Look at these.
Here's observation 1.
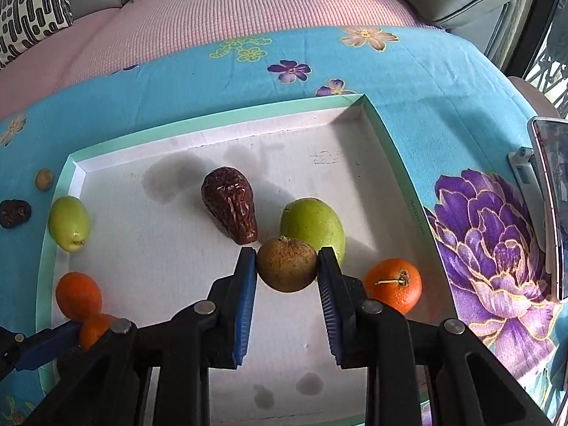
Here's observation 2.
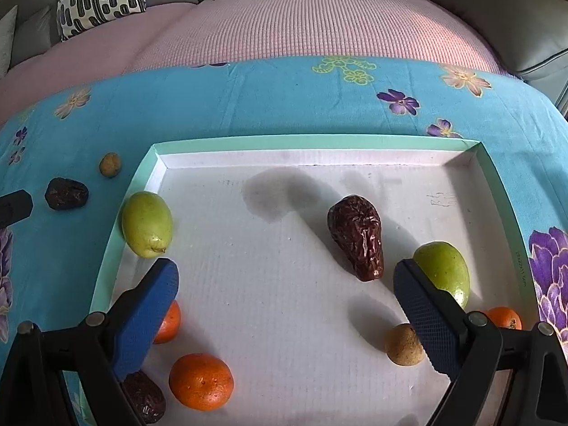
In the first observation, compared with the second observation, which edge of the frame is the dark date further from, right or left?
Right
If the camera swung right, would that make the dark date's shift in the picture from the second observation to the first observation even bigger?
Yes
